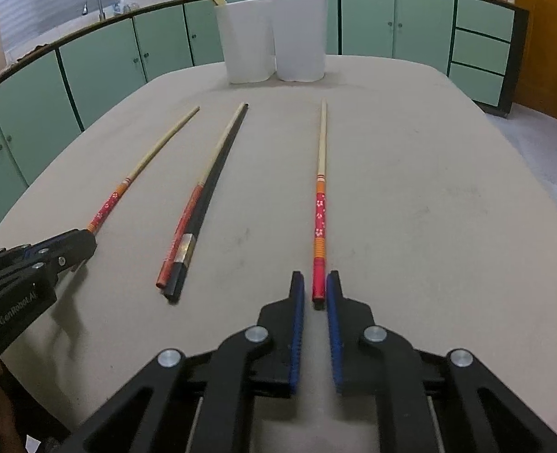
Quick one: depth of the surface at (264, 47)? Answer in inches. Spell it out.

Thirteen inches.

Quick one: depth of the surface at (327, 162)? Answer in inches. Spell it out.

Eight inches.

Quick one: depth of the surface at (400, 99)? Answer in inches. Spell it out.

Eleven inches.

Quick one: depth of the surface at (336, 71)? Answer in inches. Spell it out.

Fourteen inches.

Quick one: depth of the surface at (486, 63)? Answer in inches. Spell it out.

Forty-four inches.

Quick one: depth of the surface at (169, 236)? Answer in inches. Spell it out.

Six inches.

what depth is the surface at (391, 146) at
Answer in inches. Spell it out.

Eight inches.

